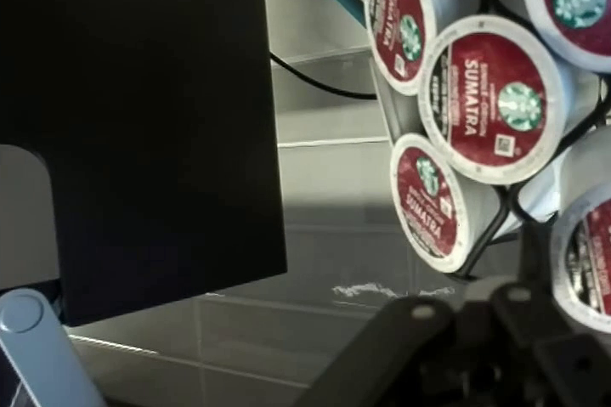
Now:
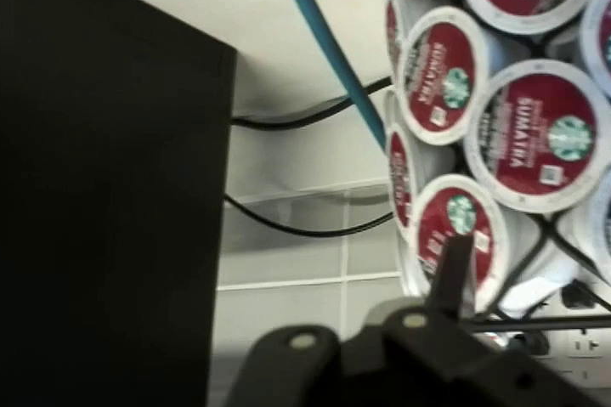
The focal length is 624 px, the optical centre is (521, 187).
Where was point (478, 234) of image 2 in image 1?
[443, 201]
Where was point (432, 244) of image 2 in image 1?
[409, 199]
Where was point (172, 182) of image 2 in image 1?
[214, 64]
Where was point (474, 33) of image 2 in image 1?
out of view
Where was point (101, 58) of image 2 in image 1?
out of view
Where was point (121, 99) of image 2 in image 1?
out of view
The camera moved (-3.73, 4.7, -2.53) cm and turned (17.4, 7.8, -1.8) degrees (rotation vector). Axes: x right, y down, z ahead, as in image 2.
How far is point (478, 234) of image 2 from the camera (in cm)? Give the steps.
Match in image 1: (443, 201)
Lens distortion: small
With the camera's turn undone = (443, 201) rotated by (-17.4, -7.8, 1.8) degrees = (343, 397)
Shift in y = 397 − 234 = 163 px
Pixels from centre = 397 − 187 = 210 px
Depth = (focal length × move down − pixels from centre × move ahead) / shift = (624 × 4.7 − 210 × (-2.53)) / 163 = (2932.8 − (-531.3)) / 163 = 3464.1 / 163 = 21.3 cm
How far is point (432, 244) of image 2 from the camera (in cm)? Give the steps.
Match in image 1: (409, 199)
Lens distortion: small
With the camera's turn undone = (409, 199) rotated by (-17.4, -7.8, 1.8) degrees = (306, 395)
Shift in y = 395 − 244 = 151 px
Pixels from centre = 395 − 187 = 208 px
Depth = (focal length × move down − pixels from centre × move ahead) / shift = (624 × 4.7 − 208 × (-2.53)) / 151 = (2932.8 − (-526.24)) / 151 = 3459.04 / 151 = 22.9 cm
